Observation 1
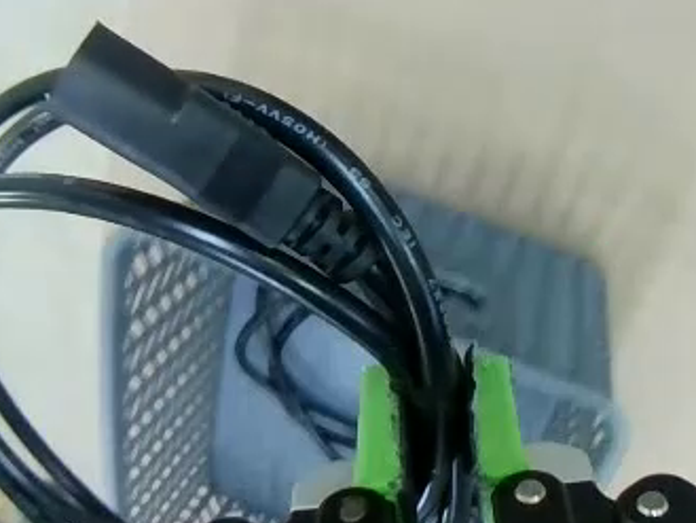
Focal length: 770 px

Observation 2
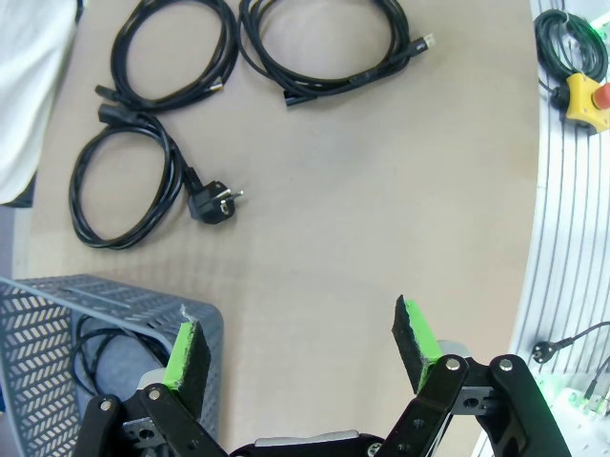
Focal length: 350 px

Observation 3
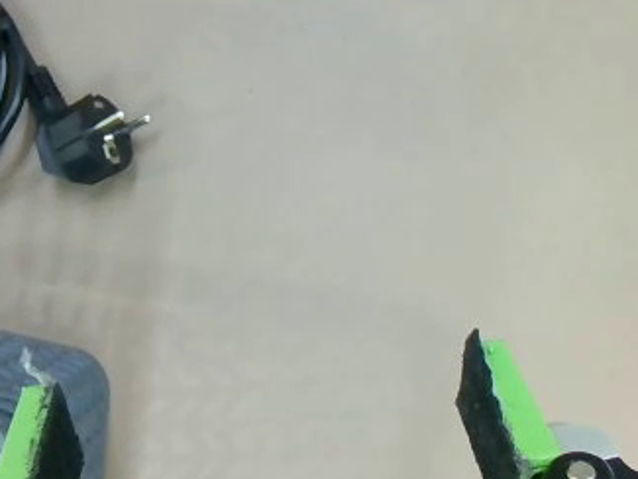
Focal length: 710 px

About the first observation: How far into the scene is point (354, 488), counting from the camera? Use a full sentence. Point (354, 488) appears at a camera distance of 4.5 inches.
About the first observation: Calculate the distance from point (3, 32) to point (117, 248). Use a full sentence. Measured in 3D, the distance from point (3, 32) to point (117, 248) is 58.3 inches.
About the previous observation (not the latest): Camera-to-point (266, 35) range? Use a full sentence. Point (266, 35) sits 12.8 inches from the camera.
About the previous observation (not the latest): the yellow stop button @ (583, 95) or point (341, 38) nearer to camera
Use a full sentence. Weighing the yellow stop button @ (583, 95) against point (341, 38) for camera distance, the nearer is point (341, 38).
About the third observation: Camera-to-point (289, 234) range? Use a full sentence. The range from the camera to point (289, 234) is 12.8 inches.
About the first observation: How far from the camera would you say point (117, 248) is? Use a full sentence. The depth of point (117, 248) is 12.3 inches.
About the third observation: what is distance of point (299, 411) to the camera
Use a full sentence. Point (299, 411) lies at roughly 13.0 inches from the camera.
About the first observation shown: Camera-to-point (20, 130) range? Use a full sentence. Looking through the camera, point (20, 130) is about 5.5 inches away.
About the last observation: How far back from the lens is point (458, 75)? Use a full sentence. Looking through the camera, point (458, 75) is about 12.5 inches away.
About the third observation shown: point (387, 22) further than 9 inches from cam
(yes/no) yes
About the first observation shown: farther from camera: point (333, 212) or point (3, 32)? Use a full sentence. Between point (333, 212) and point (3, 32), the greater distance from the camera belongs to point (3, 32).
